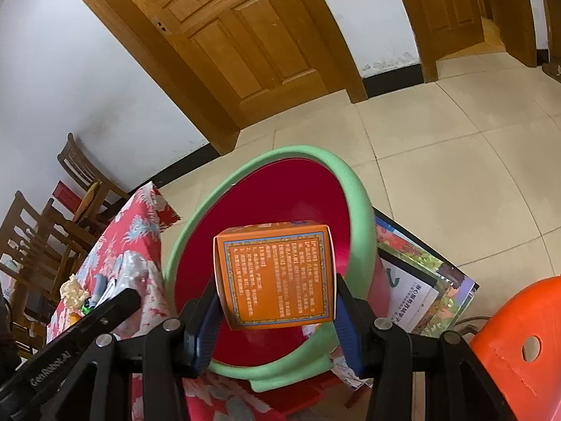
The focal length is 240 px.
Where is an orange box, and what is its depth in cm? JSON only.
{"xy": [274, 272], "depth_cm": 9.8}
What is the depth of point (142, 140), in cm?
144.7
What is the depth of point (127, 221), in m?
0.386
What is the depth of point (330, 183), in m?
0.250
